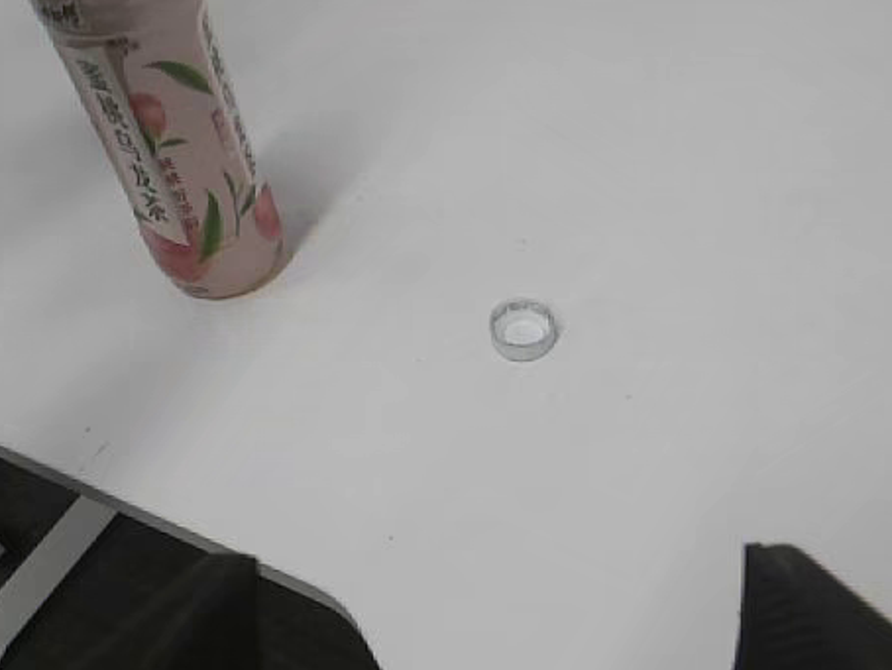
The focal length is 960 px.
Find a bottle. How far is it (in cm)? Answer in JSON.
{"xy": [138, 48], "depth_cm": 34.9}
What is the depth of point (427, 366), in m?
0.435
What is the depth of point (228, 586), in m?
0.106
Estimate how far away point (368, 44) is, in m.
0.580
